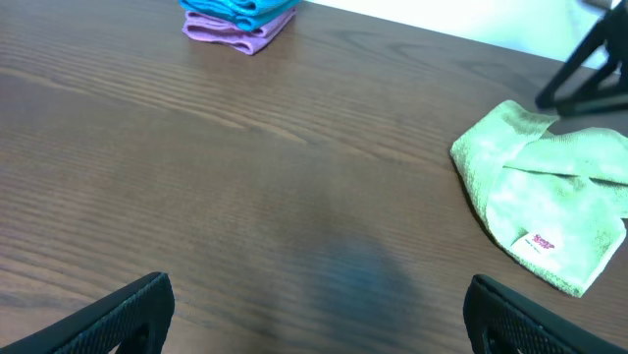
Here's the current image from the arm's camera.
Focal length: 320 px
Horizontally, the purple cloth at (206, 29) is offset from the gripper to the left.
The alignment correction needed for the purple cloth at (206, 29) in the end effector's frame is 0.14 meters left and 0.06 meters up.
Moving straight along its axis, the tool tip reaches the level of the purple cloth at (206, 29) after 0.38 meters.
